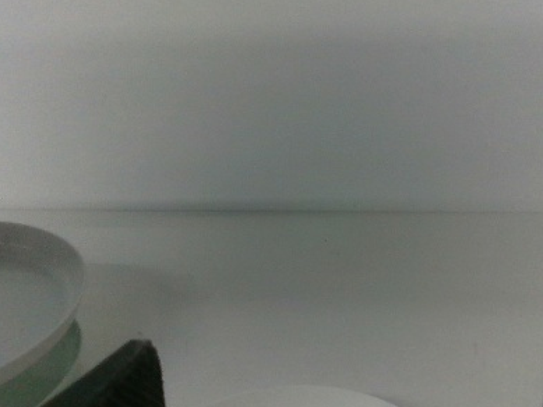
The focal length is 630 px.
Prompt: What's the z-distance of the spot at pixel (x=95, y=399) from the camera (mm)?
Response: Approx. 92 millimetres.

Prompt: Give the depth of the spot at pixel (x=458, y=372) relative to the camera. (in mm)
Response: Approx. 403 millimetres.

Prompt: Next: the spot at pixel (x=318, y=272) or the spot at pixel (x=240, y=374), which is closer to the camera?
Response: The spot at pixel (x=240, y=374).

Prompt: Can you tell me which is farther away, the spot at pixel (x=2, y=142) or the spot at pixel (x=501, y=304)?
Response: The spot at pixel (x=2, y=142).

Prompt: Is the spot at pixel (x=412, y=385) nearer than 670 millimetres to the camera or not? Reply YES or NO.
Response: YES.

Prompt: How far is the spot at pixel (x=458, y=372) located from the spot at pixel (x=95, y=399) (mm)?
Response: Approx. 354 millimetres.

